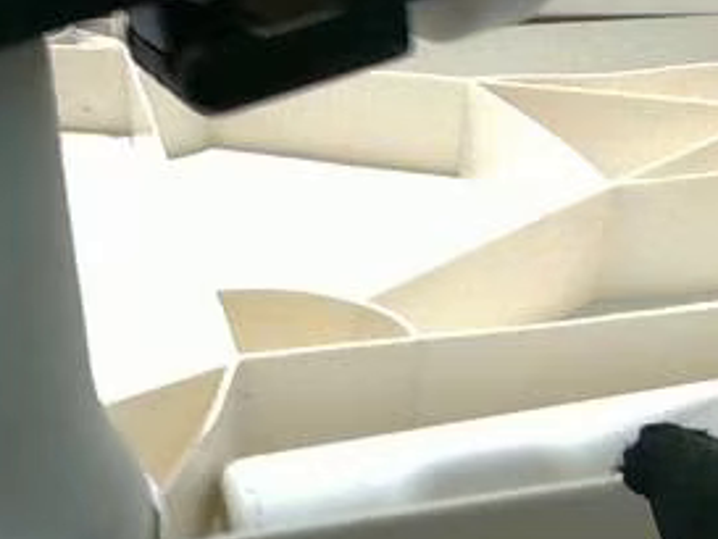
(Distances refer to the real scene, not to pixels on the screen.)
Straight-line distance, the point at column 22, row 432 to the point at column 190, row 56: 2.0 inches.
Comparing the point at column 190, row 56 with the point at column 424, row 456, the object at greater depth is the point at column 424, row 456.
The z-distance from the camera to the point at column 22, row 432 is 5.0 inches.
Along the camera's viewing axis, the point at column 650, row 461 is 4.1 inches out.
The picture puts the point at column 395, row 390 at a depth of 7.2 inches.
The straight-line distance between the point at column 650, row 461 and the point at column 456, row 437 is 2.5 inches.
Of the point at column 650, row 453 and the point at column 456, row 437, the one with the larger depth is the point at column 456, row 437.
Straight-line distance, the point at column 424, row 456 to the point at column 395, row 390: 0.8 inches.
